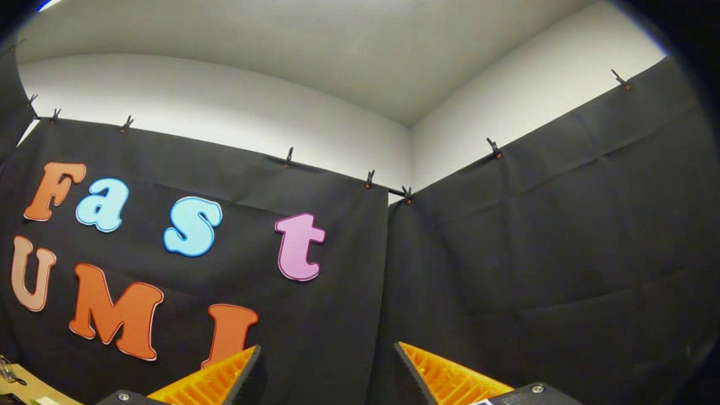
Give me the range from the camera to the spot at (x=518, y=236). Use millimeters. Depth: 645 millimeters.
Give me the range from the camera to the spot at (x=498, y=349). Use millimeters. Depth: 508 millimeters.
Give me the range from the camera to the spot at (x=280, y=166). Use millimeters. Depth: 1071 millimeters.
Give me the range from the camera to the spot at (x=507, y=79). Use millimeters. Depth: 1752 millimeters.
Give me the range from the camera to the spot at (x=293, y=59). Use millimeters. Depth: 2296 millimeters.
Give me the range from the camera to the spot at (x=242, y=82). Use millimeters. Depth: 2276 millimeters.
